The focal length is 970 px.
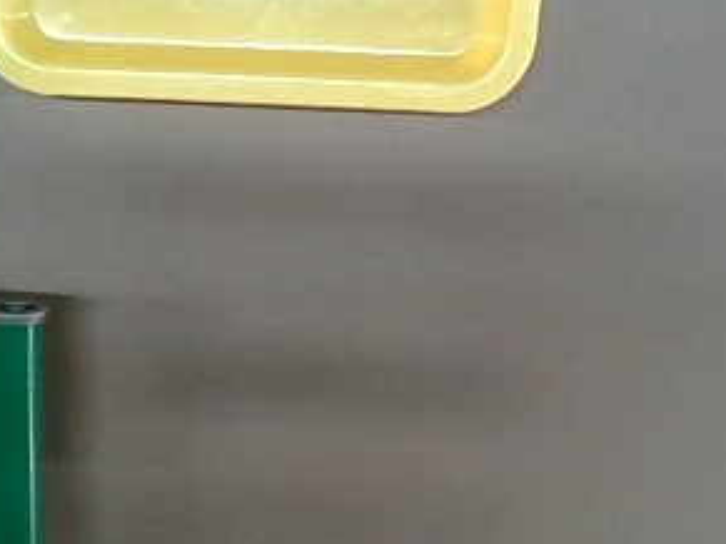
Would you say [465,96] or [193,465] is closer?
[465,96]

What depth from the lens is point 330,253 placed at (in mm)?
507

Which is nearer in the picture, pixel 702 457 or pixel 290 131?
pixel 290 131

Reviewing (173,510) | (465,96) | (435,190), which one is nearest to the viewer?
(465,96)

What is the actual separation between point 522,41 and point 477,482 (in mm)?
242

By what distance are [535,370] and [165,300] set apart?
0.665 ft

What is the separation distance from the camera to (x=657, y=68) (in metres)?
0.496

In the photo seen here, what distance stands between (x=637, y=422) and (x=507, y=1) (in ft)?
0.790

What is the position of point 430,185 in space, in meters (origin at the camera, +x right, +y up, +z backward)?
(0.034, 0.044, -0.502)

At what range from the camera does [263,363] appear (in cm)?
51.9

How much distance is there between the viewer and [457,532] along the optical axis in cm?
55.0

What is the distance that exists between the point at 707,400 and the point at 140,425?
314 mm

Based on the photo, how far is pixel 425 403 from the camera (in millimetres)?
529

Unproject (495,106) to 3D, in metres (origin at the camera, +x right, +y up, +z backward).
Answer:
(0.066, 0.083, -0.494)

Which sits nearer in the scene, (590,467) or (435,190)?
(435,190)

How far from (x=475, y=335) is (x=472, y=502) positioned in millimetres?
100

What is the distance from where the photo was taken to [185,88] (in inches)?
18.15

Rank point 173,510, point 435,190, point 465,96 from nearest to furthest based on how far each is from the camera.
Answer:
point 465,96
point 435,190
point 173,510

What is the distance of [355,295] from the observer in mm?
513

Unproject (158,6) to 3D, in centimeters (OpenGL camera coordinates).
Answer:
(-10.0, 12.9, -47.3)

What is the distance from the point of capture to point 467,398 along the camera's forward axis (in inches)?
20.89

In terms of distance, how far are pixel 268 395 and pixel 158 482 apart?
0.081 m

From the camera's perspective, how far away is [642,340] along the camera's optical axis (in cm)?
52.9
